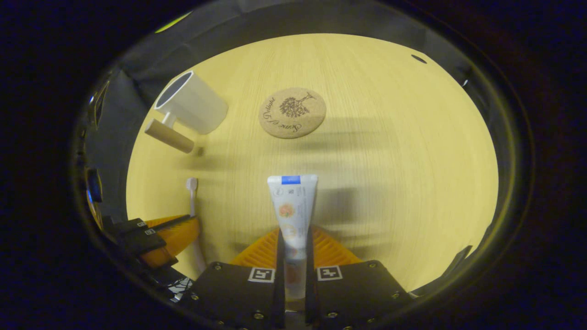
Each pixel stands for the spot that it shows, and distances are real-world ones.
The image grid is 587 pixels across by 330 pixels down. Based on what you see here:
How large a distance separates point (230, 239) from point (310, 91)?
0.261 m

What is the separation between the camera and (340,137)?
0.166 metres

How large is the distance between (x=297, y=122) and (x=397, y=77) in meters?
0.221

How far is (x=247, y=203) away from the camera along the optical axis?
17.1cm

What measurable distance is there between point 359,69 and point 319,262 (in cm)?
30.6

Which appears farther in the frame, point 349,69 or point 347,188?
point 349,69

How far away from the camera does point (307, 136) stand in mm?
174

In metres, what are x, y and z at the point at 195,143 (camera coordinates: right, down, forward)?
(-0.171, -0.051, 0.212)

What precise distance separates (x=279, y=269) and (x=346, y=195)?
0.358ft

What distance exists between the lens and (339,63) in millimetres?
197

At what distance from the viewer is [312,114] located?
7.05 inches

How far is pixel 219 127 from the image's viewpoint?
20.8 cm

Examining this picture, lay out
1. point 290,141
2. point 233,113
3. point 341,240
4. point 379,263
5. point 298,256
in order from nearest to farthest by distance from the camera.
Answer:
point 379,263
point 298,256
point 341,240
point 290,141
point 233,113

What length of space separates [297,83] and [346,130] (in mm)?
122

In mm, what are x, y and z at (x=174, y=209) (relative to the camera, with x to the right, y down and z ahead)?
(-217, 84, 192)

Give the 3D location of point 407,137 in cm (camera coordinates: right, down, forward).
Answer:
(14.6, -4.6, 14.7)

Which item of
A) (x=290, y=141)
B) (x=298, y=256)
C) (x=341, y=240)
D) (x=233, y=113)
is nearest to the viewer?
(x=298, y=256)

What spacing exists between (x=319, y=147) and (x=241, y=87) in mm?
197

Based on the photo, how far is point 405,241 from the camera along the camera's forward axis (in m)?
0.121

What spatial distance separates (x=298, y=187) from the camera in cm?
11.0

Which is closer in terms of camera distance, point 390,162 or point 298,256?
point 298,256

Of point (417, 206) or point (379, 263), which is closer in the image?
point (379, 263)

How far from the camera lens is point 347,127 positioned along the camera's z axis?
0.167 m
